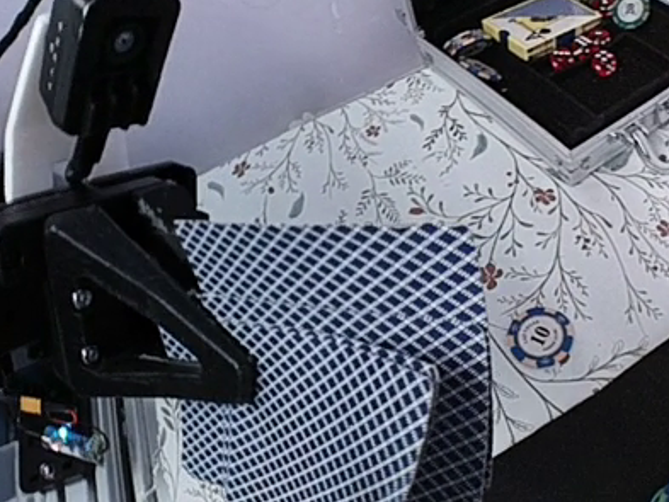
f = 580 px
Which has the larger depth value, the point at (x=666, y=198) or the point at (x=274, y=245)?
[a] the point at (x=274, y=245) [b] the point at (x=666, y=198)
b
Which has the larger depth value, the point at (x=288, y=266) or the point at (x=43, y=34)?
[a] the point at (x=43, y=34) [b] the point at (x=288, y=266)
a
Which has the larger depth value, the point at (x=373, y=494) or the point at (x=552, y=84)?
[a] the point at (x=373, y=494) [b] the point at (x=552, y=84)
b
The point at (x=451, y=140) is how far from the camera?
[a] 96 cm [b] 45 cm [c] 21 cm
b
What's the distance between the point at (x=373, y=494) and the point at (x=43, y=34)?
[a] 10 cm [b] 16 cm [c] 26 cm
b
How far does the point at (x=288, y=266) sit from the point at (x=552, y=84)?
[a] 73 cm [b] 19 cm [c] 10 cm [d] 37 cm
d
